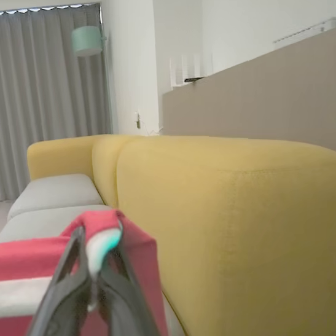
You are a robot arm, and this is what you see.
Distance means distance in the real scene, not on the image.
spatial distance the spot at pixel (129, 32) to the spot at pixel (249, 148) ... 1942 mm
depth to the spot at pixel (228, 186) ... 554 mm
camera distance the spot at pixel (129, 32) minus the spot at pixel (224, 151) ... 1622 mm
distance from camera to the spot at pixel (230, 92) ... 1113 mm
